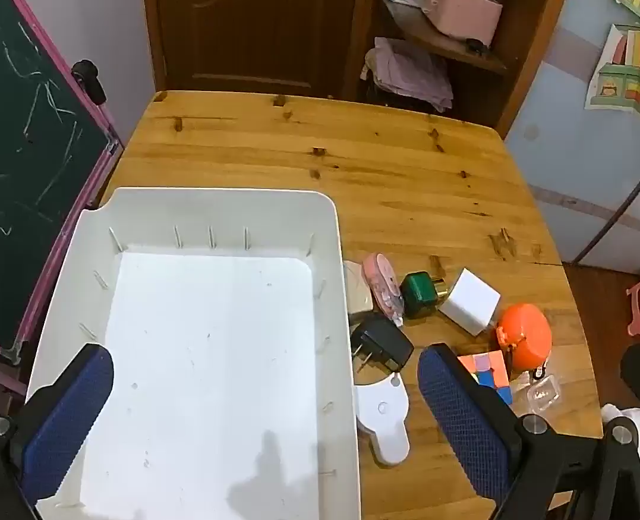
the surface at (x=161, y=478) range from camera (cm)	25.4
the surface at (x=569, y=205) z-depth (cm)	111.0
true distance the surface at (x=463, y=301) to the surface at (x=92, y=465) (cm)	40.0
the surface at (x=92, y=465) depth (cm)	24.3
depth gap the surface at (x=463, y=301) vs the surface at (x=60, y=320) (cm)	12.4
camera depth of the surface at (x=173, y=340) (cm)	32.8
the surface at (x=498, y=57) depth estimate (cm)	81.4
